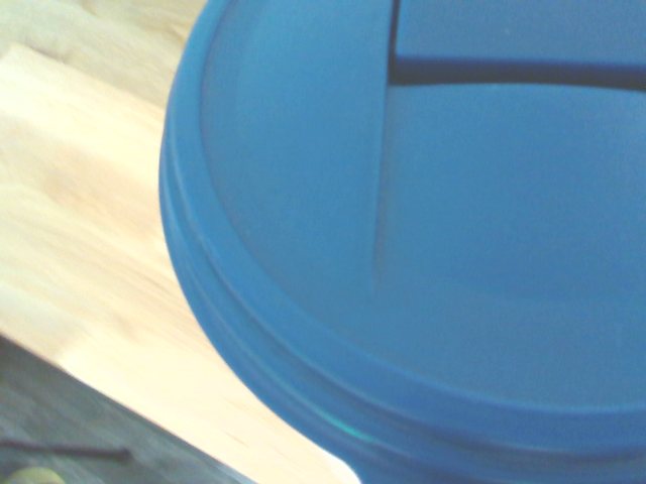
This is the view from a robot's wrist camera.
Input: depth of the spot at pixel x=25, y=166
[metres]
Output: 0.464 meters.
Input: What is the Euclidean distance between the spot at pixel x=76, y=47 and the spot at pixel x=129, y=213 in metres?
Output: 0.150 meters.
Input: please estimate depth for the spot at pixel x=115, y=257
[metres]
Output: 0.439 meters.
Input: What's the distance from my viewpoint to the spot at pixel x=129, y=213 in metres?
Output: 0.448 meters.
